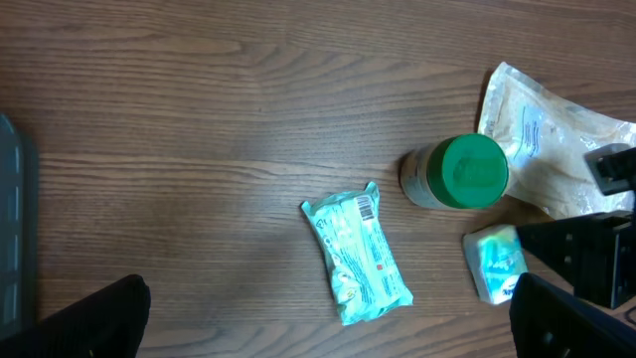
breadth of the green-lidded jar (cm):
6
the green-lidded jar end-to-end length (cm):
10
